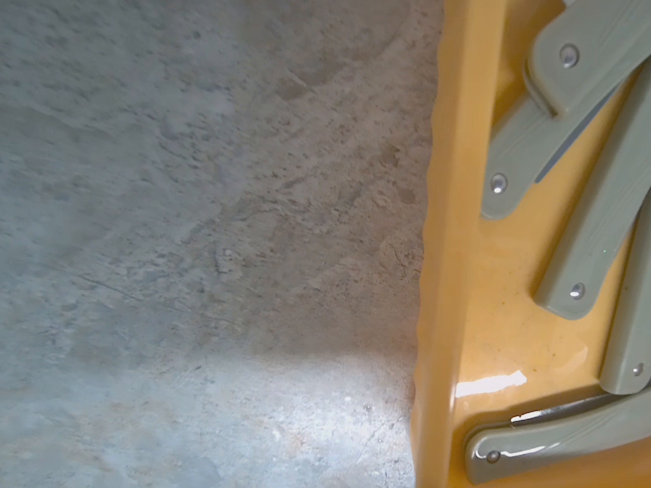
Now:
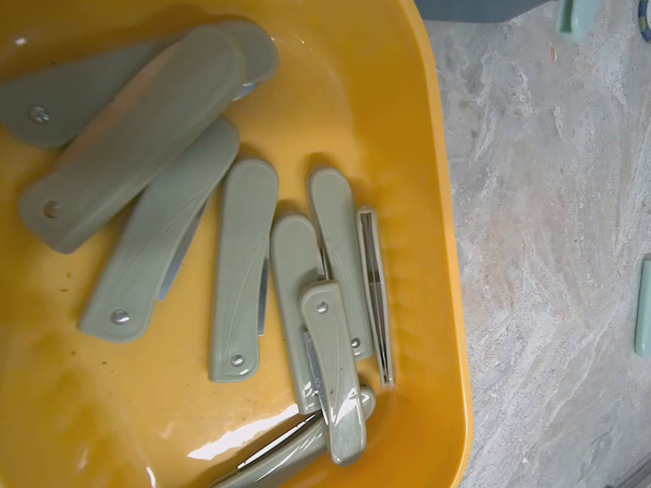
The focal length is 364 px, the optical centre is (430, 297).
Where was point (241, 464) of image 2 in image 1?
[512, 419]
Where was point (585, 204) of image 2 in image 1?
out of view
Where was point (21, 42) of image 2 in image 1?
out of view
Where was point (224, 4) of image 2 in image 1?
out of view
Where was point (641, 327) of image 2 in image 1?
out of view
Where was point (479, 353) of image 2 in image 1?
out of view
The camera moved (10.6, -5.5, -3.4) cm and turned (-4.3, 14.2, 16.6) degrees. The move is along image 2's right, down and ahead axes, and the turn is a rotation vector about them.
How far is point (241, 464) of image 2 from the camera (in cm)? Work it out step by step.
Same point in image 1: (512, 419)
Lens distortion: small, but non-square pixels can throw off triangulation
Depth by eye: about 19.3 cm
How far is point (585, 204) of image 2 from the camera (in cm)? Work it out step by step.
Same point in image 1: out of view, so can't triangulate
Depth by eye: about 30.0 cm
